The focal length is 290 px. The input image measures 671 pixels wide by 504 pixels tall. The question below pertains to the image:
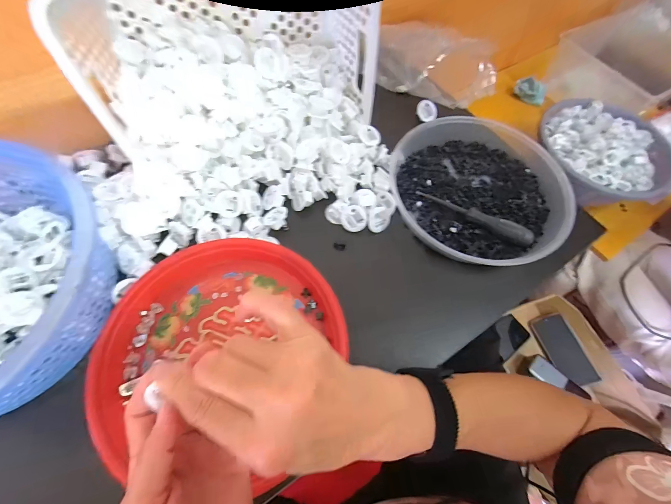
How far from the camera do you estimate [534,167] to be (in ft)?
1.343

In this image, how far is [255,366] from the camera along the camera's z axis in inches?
6.10

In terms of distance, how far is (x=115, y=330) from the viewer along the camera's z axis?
0.964 ft

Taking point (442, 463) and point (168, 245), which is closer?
point (168, 245)

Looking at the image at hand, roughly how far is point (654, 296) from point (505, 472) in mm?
699

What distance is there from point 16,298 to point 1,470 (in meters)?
0.221

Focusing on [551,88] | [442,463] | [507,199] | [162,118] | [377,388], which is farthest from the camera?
[551,88]

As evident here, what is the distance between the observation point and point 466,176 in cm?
42.1

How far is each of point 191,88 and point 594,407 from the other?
1.703 ft

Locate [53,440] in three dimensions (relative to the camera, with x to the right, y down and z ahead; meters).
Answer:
(-0.373, 0.250, 0.383)

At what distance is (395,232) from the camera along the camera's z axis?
38.7 centimetres

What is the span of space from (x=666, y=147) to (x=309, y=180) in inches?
35.55

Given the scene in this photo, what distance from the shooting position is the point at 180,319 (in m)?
0.320

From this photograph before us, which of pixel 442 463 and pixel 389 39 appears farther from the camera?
pixel 389 39

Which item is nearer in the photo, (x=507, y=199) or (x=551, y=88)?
(x=507, y=199)

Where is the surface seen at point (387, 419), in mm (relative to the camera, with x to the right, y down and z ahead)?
(33, 107, 185)

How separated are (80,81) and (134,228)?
0.485ft

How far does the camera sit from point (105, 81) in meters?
0.322

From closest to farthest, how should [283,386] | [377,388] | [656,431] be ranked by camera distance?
[283,386] → [377,388] → [656,431]

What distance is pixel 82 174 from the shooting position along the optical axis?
0.372m

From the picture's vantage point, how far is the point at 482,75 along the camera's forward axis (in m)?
0.458

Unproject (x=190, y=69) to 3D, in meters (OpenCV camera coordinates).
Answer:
(-0.169, -0.213, 0.338)

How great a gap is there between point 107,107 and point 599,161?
3.021ft
